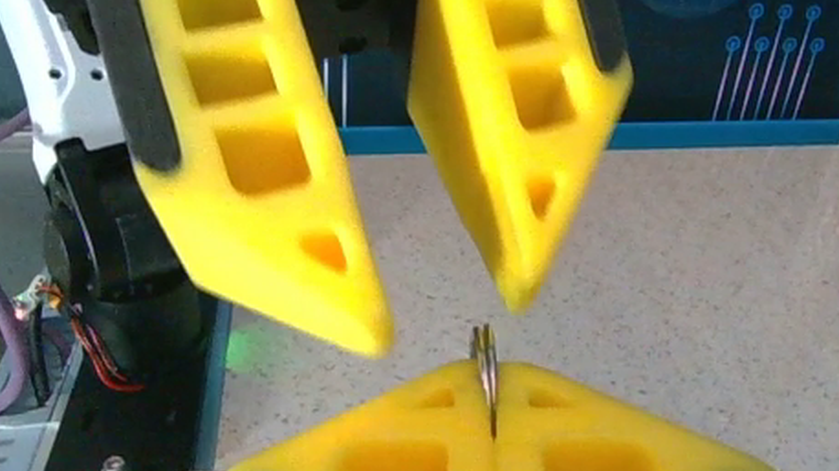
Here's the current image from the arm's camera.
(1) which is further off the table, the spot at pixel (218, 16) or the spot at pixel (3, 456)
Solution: It's the spot at pixel (218, 16).
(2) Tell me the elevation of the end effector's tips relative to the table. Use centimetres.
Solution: The drop is 27.2 cm.
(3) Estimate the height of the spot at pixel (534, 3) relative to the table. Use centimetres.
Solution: Its height is 31.2 cm.
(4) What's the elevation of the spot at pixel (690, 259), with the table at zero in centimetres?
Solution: It's 0.0 cm up.
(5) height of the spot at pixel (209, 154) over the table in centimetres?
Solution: It's 29.6 cm up.
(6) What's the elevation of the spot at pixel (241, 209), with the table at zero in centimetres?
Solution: Its height is 29.1 cm.
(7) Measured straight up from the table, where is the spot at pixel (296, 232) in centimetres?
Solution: It's 28.8 cm up.
